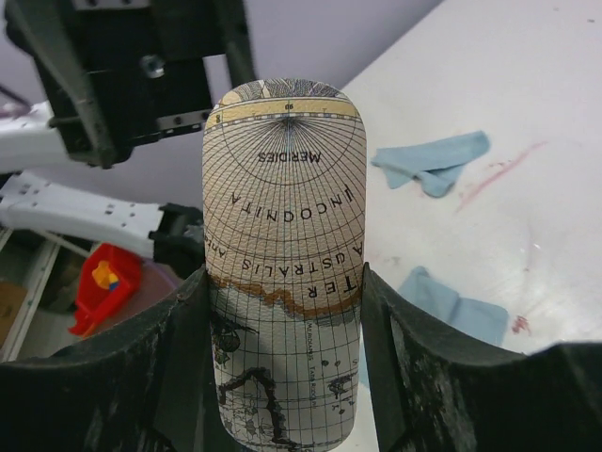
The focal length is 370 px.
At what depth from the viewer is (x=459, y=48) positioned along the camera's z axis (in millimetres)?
539

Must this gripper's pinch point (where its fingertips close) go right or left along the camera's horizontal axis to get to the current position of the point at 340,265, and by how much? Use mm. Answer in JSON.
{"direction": "right", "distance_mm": 19}

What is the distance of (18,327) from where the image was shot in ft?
7.047

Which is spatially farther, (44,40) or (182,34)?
(182,34)

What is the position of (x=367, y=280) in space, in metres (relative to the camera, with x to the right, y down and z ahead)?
(0.022, 0.018, 0.127)

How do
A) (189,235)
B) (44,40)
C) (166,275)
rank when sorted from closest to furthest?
(44,40) → (189,235) → (166,275)

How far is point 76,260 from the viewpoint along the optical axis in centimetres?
293.7

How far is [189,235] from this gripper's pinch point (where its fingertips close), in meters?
0.385

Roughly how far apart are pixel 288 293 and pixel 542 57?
0.473 m

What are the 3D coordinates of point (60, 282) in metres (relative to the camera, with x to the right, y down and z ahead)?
(-1.978, 0.439, 2.975)

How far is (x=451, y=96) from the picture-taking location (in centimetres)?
49.5

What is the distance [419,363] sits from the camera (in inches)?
2.65

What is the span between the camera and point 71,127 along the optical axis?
0.221 meters

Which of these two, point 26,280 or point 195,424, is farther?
point 26,280

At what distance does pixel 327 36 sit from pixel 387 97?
0.194 m

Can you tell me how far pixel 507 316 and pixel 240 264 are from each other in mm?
275

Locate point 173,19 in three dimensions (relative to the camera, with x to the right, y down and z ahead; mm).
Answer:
(-85, -135, 237)

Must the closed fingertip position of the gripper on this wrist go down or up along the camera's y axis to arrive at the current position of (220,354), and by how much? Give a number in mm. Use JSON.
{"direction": "down", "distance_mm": 28}

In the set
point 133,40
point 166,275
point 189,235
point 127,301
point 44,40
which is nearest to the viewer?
point 44,40

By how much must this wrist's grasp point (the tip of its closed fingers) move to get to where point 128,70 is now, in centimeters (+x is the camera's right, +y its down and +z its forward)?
(-10.7, -12.2, 8.8)

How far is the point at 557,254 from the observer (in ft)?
1.020

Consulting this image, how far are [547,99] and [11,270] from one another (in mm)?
3189

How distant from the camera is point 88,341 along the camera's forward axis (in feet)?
0.266

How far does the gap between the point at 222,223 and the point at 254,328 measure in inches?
1.54

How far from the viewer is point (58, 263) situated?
2892 mm

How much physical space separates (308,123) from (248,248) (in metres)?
0.046

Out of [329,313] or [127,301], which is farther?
[127,301]
